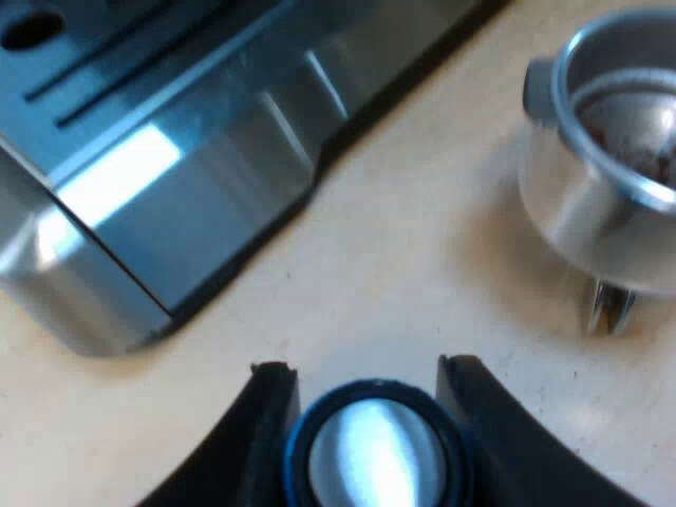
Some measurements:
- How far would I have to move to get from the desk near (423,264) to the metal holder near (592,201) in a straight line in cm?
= 6.6
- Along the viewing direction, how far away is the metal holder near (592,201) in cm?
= 13.1
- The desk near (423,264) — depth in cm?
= 19.0
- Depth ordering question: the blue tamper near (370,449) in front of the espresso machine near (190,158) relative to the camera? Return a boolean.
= true
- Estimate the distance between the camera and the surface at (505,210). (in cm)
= 19.7
